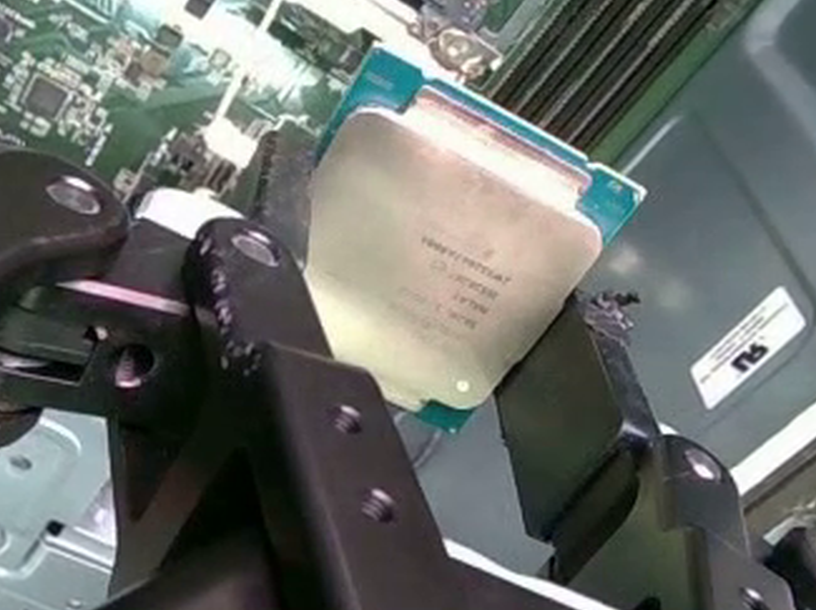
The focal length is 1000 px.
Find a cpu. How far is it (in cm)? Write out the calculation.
Location: (453, 264)
Endpoints: (309, 176), (556, 316)
Span in pixels = √((556 − 309)² + (316 − 176)²) = 284 px
Physical span ≈ 4.4 cm
Depth = focal length × physical span / span in pixels = 1000 × 4.4 / 284 = 15.5 cm
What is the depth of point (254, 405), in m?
0.089
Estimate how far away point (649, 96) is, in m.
0.309
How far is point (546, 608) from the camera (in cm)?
8.9
